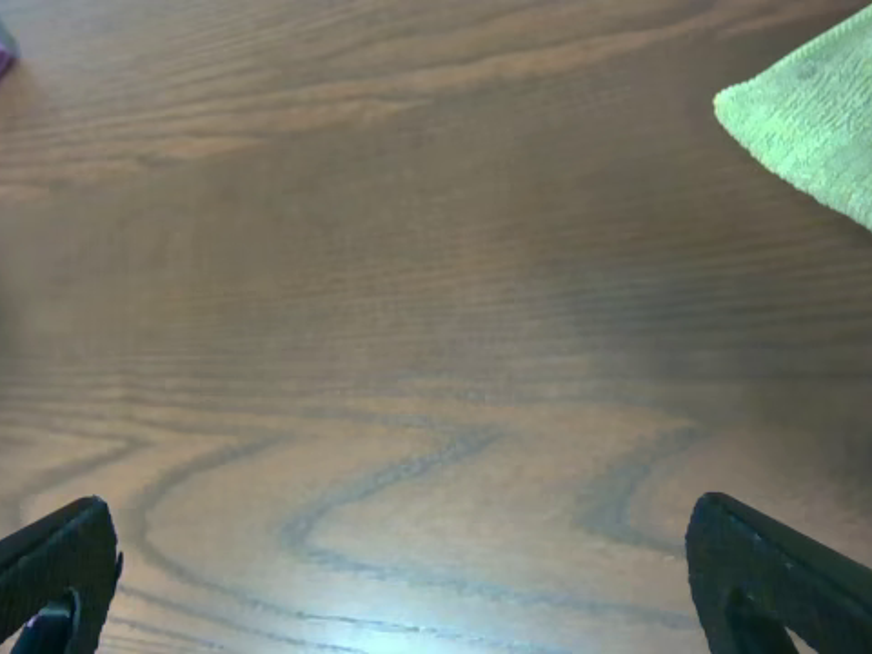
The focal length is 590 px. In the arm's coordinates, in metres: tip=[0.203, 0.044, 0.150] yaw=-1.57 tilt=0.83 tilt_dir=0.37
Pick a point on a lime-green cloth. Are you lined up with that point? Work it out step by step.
Lime-green cloth: at (852, 118)
Going straight down, the gripper lands at: (542, 532)
Error right in the image ~ 0.130 m
Error up in the image ~ 0.148 m
Image right, in the arm's axes = (cos(yaw), sin(yaw)) = (cos(-1.57), sin(-1.57)) = (0.001, -1.000)
Image up, in the arm's axes = (-sin(yaw), cos(yaw)) = (1.000, 0.001)
Move = error right * image right + error up * image up = 0.130 * (0.001, -1.000) + 0.148 * (1.000, 0.001) = (0.148, -0.130) m
New position = tip + move = (0.203, 0.044) + (0.148, -0.130) = (0.351, -0.086) m
Distance to move = sqrt(0.148**2 + (-0.130)**2) = 0.197 m
Lined up (within 0.02 m)? 0.197 >= 0.02, so no
